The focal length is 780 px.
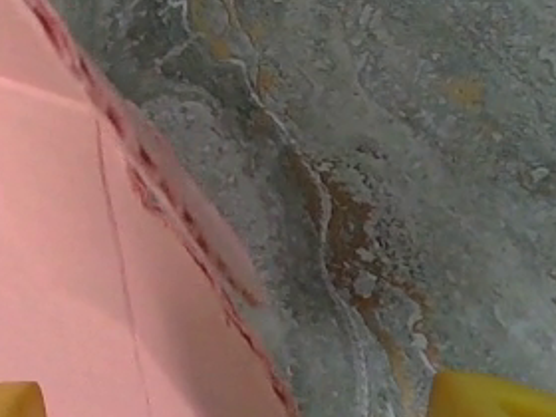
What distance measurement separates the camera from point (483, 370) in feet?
0.58

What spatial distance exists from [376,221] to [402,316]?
0.02m

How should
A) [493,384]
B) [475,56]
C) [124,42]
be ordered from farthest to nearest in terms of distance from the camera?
[124,42] > [475,56] > [493,384]

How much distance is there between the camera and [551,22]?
170 mm

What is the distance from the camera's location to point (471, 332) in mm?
178

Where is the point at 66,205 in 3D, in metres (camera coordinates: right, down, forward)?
(-0.028, 0.000, 0.102)

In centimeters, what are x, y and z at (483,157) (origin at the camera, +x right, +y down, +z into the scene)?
(4.6, -1.2, 17.6)

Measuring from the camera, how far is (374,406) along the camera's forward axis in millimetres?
186

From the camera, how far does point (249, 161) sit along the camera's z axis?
0.639ft

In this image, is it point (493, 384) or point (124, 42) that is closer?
point (493, 384)

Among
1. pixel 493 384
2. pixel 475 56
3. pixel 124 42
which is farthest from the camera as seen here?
pixel 124 42

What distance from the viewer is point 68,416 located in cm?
14.9

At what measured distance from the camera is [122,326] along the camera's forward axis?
0.11 metres

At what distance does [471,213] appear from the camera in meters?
0.18

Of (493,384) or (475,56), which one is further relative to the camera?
(475,56)

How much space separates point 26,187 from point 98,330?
27 millimetres

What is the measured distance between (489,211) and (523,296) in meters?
0.02

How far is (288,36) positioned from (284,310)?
6.7cm

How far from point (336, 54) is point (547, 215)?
60mm

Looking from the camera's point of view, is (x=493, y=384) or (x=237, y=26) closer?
(x=493, y=384)

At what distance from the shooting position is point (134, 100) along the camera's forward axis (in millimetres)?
205

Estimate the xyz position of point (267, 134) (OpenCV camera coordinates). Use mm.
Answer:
(-3, -19, 193)
